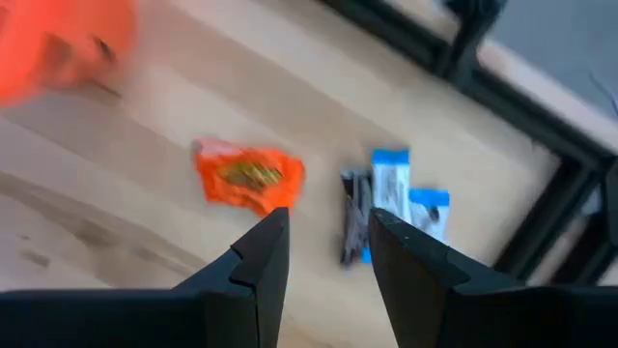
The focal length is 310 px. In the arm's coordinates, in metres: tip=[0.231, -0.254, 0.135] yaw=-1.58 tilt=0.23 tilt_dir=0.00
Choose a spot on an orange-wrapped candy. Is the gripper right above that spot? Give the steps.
Orange-wrapped candy: at (252, 177)
Going straight down, the gripper lands at: (320, 173)
Offset right in the image ≈ -0.050 m
Offset up in the image ≈ 0.000 m
Image right, in the arm's axes = (cos(yaw), sin(yaw)) = (cos(-1.58), sin(-1.58)) = (-0.009, -1.000)
Image up, in the arm's axes = (-sin(yaw), cos(yaw)) = (1.000, -0.009)
Move = offset right × image right + offset up × image up = -0.050 × (-0.009, -1.000) + 0.000 × (1.000, -0.009) = (0.000, 0.050) m
Goal = tip + move = (0.231, -0.254) + (0.000, 0.050) = (0.231, -0.204) m
Length of the move = √(0.000² + 0.050²) = 0.050 m
Lined up (within 0.02 m)? 0.050 ≥ 0.02, so no
